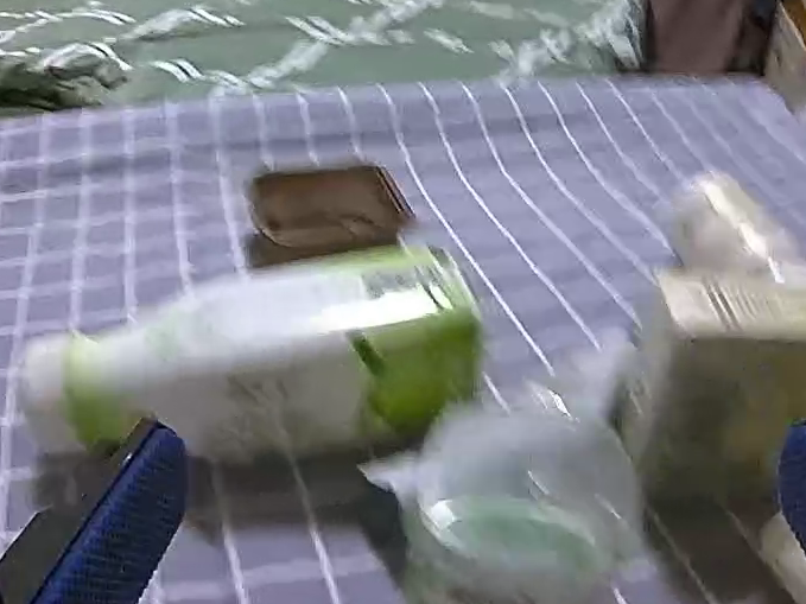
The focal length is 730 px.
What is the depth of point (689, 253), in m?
0.340
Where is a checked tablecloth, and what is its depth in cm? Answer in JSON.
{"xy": [30, 234], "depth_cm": 32.5}
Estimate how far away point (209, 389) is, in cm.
20.8
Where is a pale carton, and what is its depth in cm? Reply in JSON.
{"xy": [803, 364], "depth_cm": 20.8}
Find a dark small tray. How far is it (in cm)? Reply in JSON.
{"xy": [330, 204], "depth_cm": 34.9}
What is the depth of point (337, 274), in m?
0.234
